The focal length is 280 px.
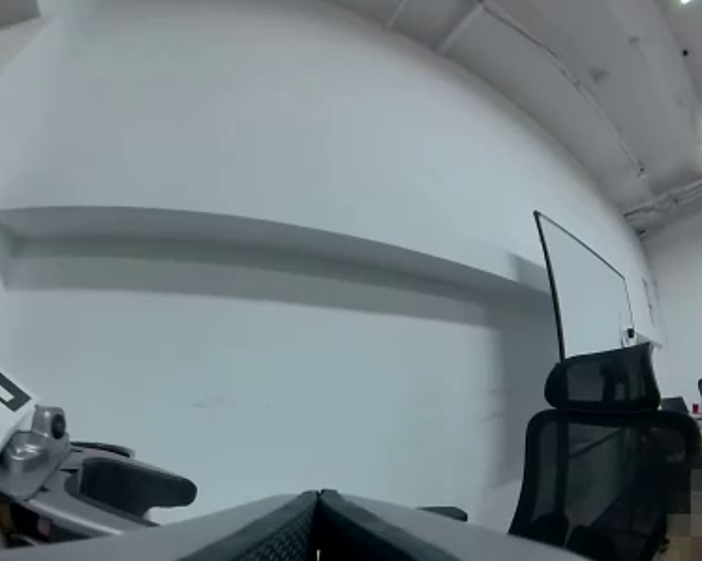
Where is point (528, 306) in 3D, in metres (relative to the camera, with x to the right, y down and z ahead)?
(0.894, 0.097, 1.331)

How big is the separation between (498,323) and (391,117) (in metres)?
0.935

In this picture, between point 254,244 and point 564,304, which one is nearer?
point 254,244

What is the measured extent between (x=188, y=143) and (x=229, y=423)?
72.4cm

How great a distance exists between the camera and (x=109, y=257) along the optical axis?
23.99 inches

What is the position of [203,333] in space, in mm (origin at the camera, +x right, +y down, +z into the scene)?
(-374, 121, 655)

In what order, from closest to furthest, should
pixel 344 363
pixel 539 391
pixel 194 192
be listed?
pixel 194 192
pixel 344 363
pixel 539 391

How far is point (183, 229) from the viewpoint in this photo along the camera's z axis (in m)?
0.655

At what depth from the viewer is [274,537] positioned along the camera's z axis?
0.192ft

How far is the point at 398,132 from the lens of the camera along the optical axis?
1047mm

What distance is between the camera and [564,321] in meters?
0.876

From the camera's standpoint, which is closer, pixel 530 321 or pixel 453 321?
pixel 453 321

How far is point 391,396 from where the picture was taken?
82.4 centimetres

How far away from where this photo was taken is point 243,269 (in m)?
0.761

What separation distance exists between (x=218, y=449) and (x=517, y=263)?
1.244m

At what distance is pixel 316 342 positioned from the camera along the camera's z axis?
0.780 m

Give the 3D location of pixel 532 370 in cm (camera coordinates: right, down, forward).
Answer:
(87.6, 38.7, 119.9)

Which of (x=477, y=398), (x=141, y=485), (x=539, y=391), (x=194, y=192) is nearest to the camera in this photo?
(x=141, y=485)

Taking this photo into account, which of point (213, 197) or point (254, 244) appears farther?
point (254, 244)

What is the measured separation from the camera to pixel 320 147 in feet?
2.749

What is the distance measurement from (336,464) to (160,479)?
0.638m

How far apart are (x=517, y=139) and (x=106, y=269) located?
2131 mm

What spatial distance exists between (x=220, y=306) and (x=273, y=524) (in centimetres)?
70.8
